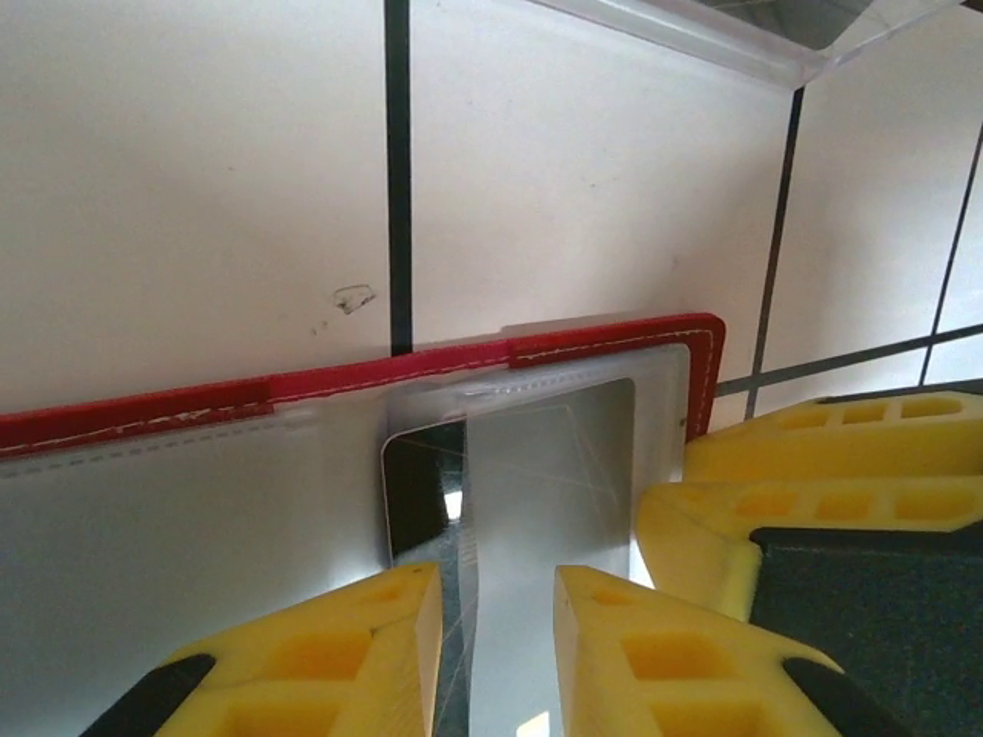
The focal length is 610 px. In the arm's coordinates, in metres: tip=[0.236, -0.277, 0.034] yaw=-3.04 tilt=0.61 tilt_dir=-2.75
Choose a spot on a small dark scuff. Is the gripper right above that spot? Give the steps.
Small dark scuff: at (354, 298)
Spot straight below the gripper: (446, 545)
Gap right in the picture ≈ -0.011 m
Gap up in the picture ≈ 0.043 m
Picture right, in the arm's axes = (cos(yaw), sin(yaw)) = (cos(-3.04), sin(-3.04)) = (-0.995, -0.101)
Picture up, in the arm's axes = (-sin(yaw), cos(yaw)) = (0.101, -0.995)
Move = gap right * picture right + gap up * picture up = -0.011 * (-0.995, -0.101) + 0.043 * (0.101, -0.995) = (0.015, -0.042) m
New position = tip + move = (0.236, -0.277) + (0.015, -0.042) = (0.251, -0.319) m
Distance to move = sqrt(0.015^2 + (-0.042)^2) = 0.045 m
Lined up (within 0.02 m)? 0.045 >= 0.02, so no
